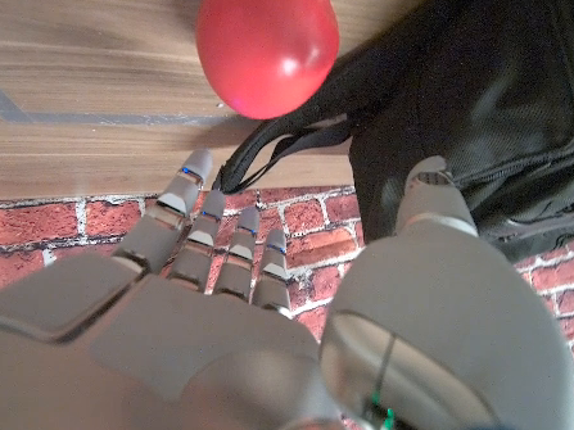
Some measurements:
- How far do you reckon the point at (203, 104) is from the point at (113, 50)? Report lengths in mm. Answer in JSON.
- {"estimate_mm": 90}
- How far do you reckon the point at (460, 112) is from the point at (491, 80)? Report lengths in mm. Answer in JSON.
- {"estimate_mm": 20}
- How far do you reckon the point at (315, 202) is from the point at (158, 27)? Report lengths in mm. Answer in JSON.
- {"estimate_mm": 467}
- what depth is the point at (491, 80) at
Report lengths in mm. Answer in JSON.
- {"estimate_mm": 165}
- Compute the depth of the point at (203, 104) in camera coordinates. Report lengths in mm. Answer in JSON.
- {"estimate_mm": 278}
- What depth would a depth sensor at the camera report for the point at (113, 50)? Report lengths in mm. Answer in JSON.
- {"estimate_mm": 198}
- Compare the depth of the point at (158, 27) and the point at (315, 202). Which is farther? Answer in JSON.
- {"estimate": "point at (315, 202)"}
